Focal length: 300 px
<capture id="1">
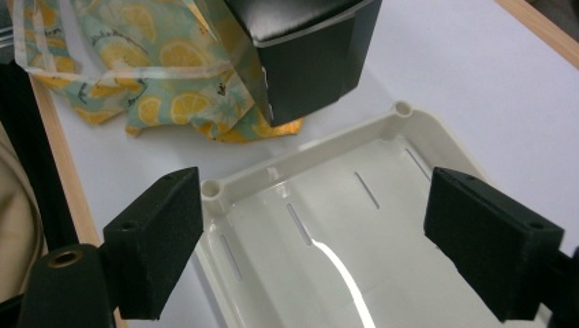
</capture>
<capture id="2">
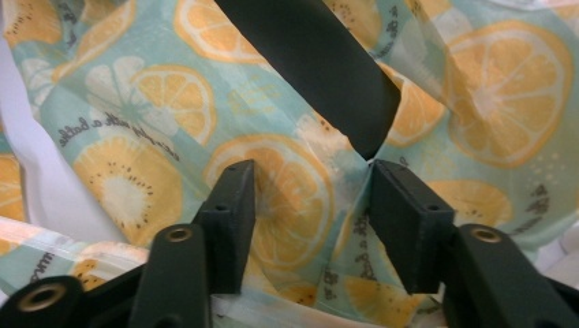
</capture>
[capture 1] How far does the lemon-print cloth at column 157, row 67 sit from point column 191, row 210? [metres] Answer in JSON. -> {"estimate_m": 0.144}
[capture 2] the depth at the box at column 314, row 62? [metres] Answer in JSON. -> {"estimate_m": 0.116}
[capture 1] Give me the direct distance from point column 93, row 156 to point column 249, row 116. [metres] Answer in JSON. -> {"estimate_m": 0.130}
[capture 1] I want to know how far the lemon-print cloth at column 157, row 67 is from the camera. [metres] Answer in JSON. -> {"estimate_m": 0.197}
